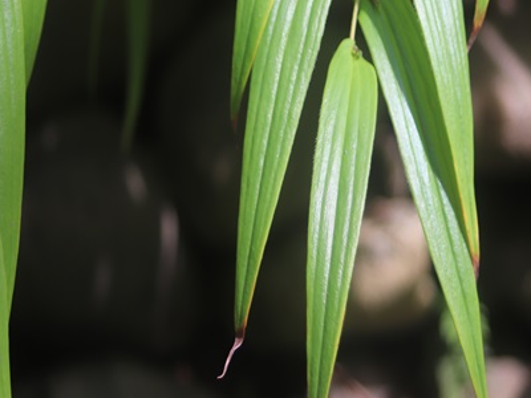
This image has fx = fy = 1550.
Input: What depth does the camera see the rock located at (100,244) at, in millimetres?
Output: 751 mm
